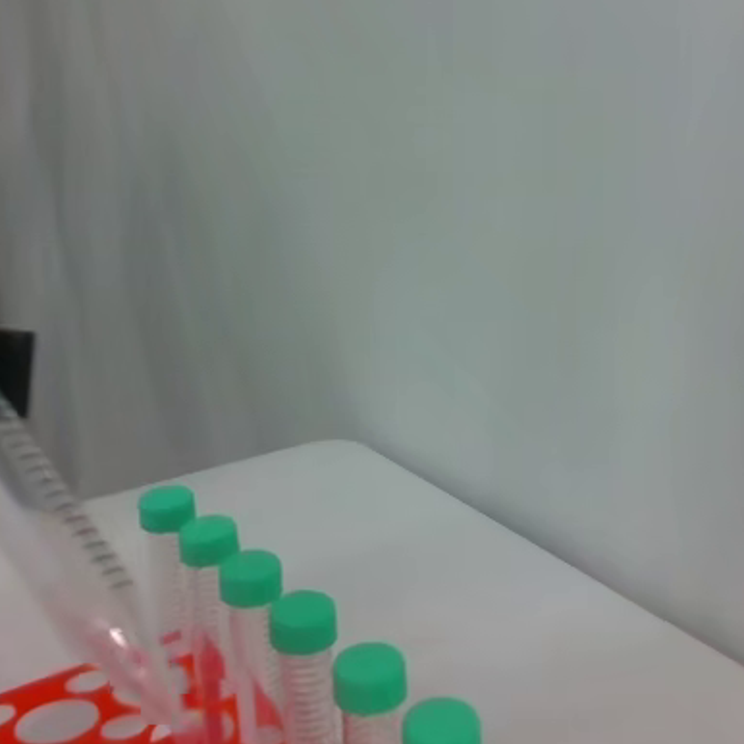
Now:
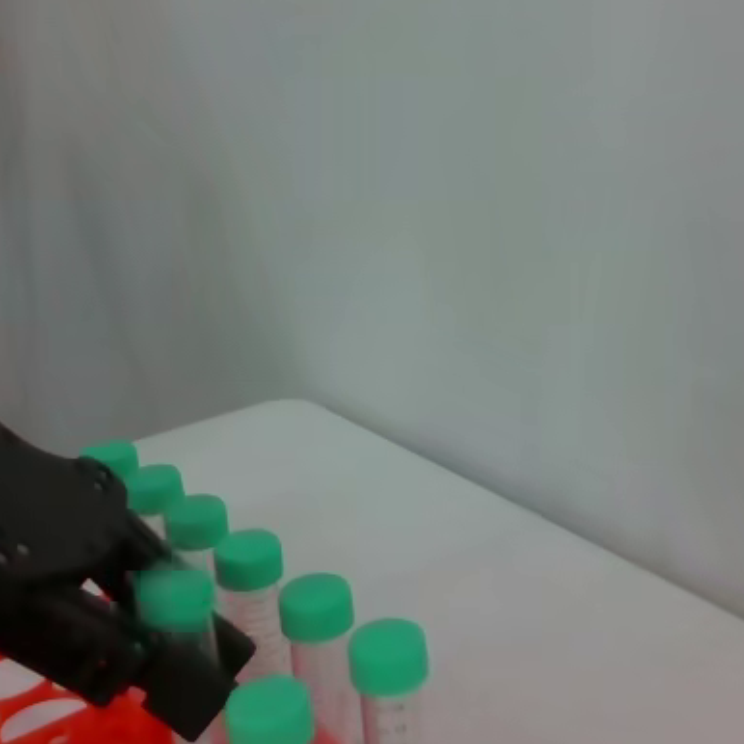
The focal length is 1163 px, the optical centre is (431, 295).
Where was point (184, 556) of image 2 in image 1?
[238, 613]
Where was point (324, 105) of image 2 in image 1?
[387, 152]
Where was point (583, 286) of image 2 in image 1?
[641, 348]
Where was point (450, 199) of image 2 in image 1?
[509, 253]
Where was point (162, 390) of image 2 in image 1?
[211, 421]
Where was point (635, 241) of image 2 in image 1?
[697, 308]
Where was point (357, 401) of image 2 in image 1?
[406, 447]
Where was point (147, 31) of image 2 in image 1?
[214, 69]
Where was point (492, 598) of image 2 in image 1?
[538, 662]
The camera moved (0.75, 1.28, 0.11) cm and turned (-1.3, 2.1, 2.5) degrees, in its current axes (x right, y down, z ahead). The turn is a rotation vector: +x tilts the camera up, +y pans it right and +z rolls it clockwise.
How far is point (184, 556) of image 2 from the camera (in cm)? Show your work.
Match in image 1: (238, 613)
Lens distortion: small
With the camera's turn undone = (238, 613) rotated by (1.3, -2.1, -2.5) degrees = (209, 596)
Parallax in y = 596 - 556 = 40 px
Pixels from centre = 596 - 295 = 301 px
Depth = (focal length × move down - pixels from centre × move ahead) / parallax = (1163 × 1.28 - 301 × 0.11) / 40 = (1488.64 - 33.11) / 40 = 1455.53 / 40 = 36.4 cm
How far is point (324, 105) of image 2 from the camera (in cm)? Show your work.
Match in image 1: (387, 152)
Lens distortion: small
With the camera's turn undone = (387, 152) rotated by (1.3, -2.1, -2.5) degrees = (337, 128)
Parallax in y = 128 - 105 = 23 px
Pixels from centre = 128 - 295 = -167 px
Depth = (focal length × move down - pixels from centre × move ahead) / parallax = (1163 × 1.28 - (-167) × 0.11) / 23 = (1488.64 - (-18.37)) / 23 = 1507.01 / 23 = 65.5 cm
